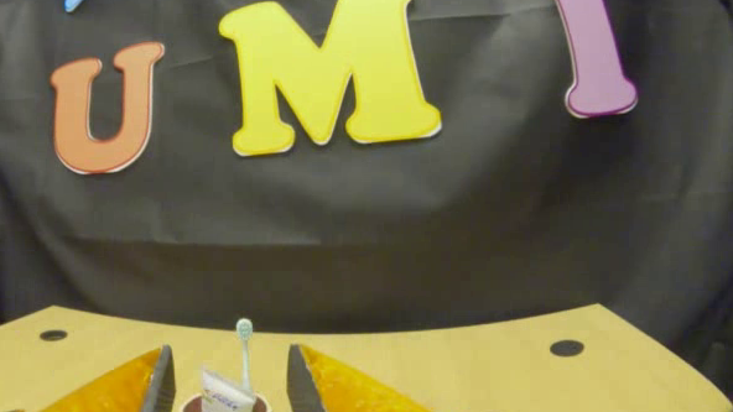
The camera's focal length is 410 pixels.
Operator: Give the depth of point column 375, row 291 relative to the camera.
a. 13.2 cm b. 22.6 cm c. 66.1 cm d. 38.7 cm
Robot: c
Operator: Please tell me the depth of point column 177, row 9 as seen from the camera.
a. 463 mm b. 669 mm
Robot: b
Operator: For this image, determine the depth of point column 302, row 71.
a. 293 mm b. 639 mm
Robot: b
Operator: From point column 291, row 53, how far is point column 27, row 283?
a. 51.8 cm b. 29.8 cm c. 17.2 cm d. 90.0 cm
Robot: d
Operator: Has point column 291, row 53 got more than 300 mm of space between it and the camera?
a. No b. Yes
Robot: b
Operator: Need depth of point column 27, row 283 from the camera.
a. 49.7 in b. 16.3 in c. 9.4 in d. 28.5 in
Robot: d
